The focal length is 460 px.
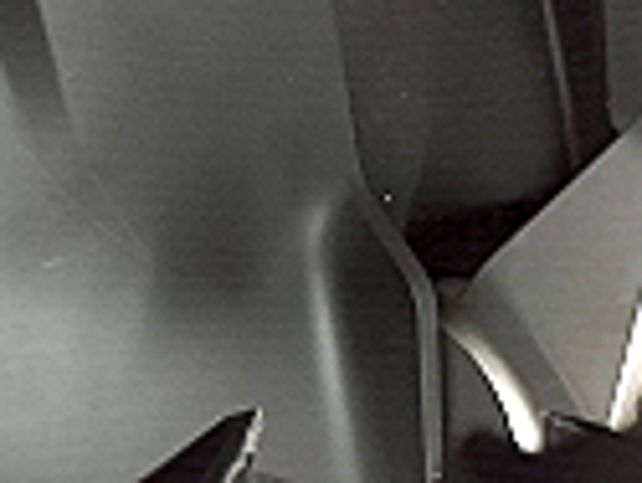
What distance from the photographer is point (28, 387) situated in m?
0.185

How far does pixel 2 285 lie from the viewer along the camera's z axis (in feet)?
0.583

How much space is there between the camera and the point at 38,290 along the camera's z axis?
7.21 inches

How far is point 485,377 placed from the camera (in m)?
0.192

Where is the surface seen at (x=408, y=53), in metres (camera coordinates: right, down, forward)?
(0.054, -0.115, 0.283)

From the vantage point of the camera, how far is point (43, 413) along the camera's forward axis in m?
0.189

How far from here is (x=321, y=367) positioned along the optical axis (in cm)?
23.2

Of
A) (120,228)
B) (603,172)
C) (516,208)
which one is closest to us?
(603,172)

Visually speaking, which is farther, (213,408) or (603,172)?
(213,408)

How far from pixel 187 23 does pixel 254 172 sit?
68 millimetres

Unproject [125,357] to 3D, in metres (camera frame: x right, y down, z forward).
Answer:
(-0.086, 0.051, 0.200)

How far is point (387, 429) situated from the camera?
0.227 meters

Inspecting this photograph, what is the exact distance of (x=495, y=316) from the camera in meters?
0.186

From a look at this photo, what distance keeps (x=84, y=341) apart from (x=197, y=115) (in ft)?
0.355

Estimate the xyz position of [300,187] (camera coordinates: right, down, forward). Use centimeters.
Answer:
(-1.0, -2.6, 22.5)

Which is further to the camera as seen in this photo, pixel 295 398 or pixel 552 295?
pixel 295 398

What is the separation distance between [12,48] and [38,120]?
0.026m

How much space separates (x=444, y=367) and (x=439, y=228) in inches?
4.47

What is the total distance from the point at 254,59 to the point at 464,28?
159 millimetres

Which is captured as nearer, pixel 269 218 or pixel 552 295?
pixel 552 295

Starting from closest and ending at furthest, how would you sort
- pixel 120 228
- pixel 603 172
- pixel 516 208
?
1. pixel 603 172
2. pixel 120 228
3. pixel 516 208

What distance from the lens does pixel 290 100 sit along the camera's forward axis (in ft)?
0.712

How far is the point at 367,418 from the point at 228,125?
158 mm
